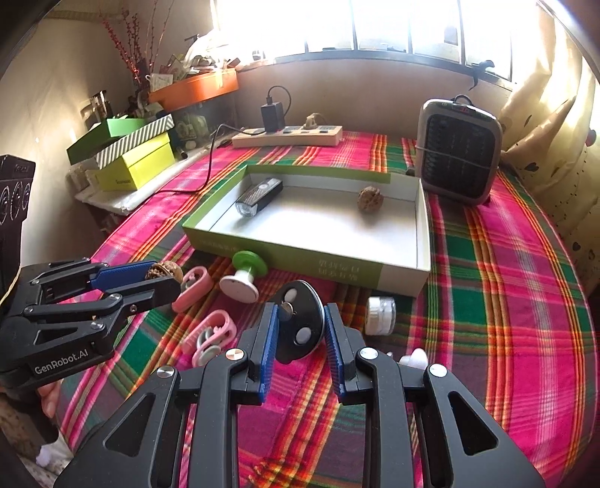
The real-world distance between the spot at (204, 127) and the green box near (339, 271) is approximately 0.603 metres.
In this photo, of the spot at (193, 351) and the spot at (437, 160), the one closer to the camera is the spot at (193, 351).
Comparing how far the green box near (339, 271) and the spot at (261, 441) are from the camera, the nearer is the spot at (261, 441).
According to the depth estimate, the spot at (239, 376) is 0.071 metres from the camera.
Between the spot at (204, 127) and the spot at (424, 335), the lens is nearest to the spot at (424, 335).
